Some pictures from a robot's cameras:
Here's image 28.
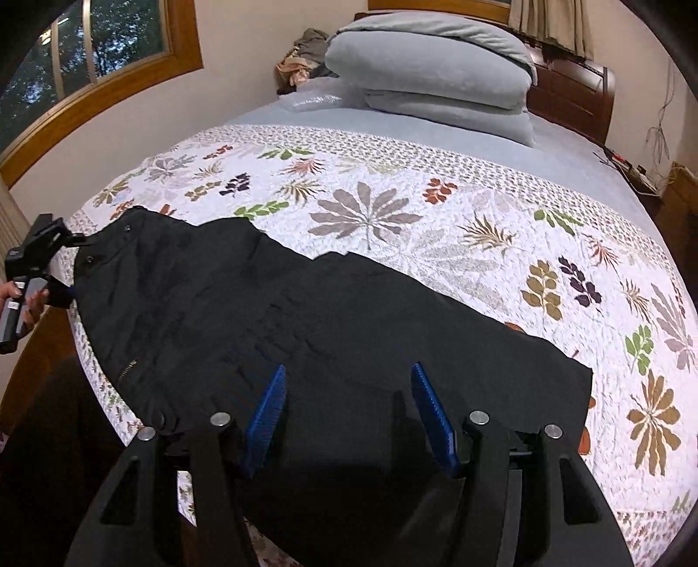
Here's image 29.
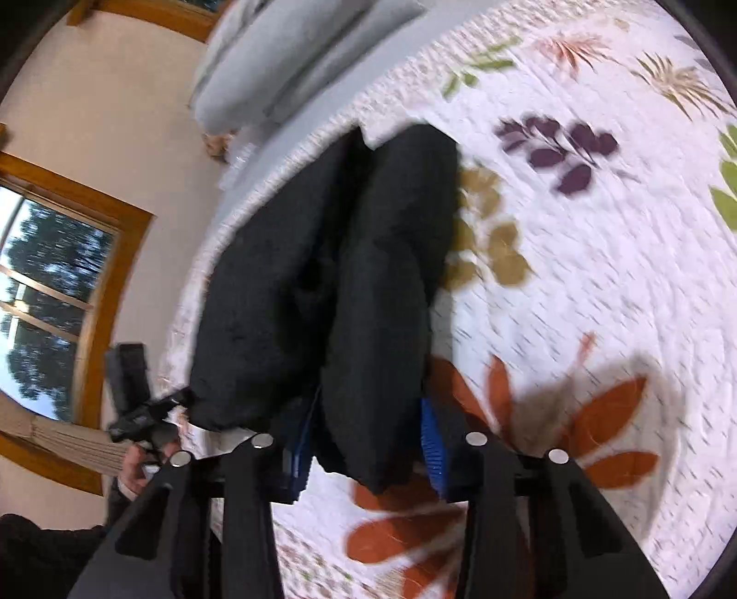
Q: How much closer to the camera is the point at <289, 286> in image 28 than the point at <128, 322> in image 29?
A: 90.6 centimetres.
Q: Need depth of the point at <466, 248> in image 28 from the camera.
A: Roughly 31.0 centimetres.
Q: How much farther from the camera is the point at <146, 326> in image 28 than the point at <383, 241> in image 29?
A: 9.4 centimetres.
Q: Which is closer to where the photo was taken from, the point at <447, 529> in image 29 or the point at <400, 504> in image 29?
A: The point at <447, 529> in image 29.
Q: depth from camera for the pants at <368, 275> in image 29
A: Roughly 12.3 centimetres.
